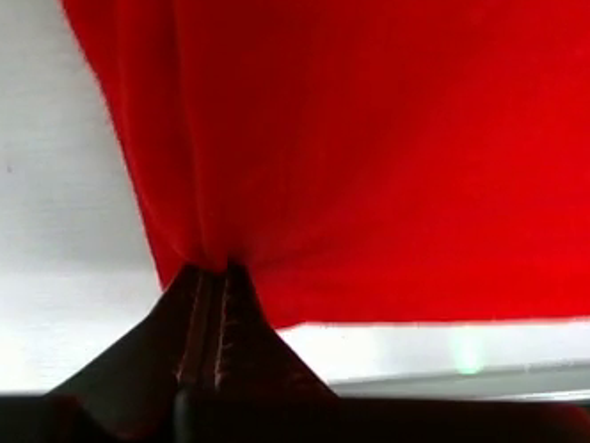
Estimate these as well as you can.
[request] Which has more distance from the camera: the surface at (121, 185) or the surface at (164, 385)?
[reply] surface at (121, 185)
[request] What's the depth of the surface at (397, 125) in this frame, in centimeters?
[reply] 11.5
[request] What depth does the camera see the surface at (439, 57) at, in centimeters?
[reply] 10.5
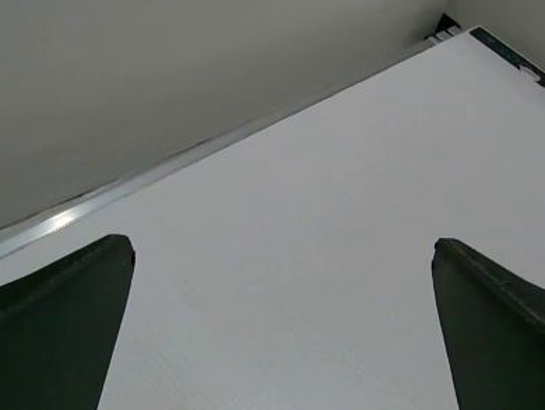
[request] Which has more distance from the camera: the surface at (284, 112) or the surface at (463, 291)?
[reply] surface at (284, 112)
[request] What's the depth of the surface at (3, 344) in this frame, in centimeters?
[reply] 9.1
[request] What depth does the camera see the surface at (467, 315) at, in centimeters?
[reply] 11.8
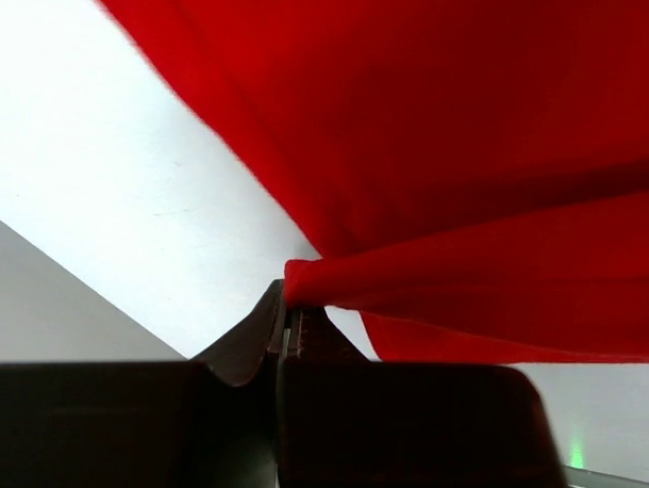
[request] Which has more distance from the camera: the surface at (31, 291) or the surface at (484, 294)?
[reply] surface at (31, 291)
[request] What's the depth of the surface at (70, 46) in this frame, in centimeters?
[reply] 11.2
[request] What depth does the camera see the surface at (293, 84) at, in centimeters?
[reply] 9.9
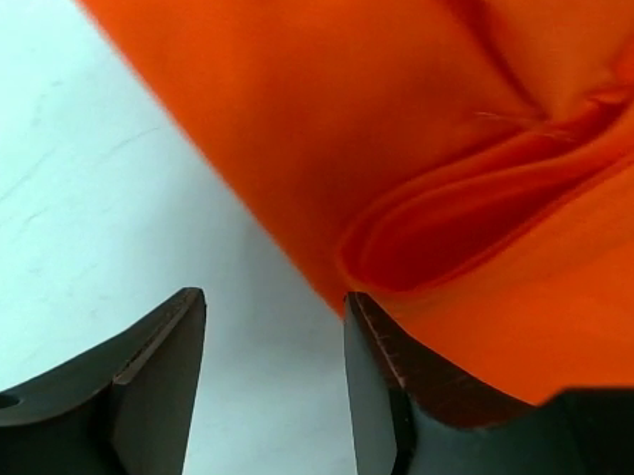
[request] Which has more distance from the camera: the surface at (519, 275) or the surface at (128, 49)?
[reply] surface at (519, 275)
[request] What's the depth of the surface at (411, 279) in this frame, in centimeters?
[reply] 18.2
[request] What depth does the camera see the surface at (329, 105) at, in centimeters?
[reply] 15.4
